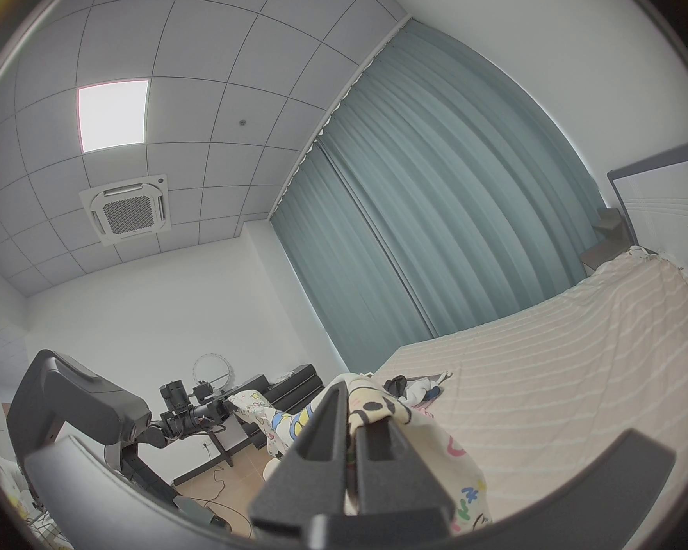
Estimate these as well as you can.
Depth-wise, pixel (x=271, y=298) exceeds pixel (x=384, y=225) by 1.07 m.
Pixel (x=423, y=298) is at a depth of 1.79 m.
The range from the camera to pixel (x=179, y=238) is 2.40 m.
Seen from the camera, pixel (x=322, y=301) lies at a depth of 2.84 m.
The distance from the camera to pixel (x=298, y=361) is 2.89 m.
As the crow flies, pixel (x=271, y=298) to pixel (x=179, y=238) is 1.66 m.
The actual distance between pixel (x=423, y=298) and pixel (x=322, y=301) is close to 1.49 m.
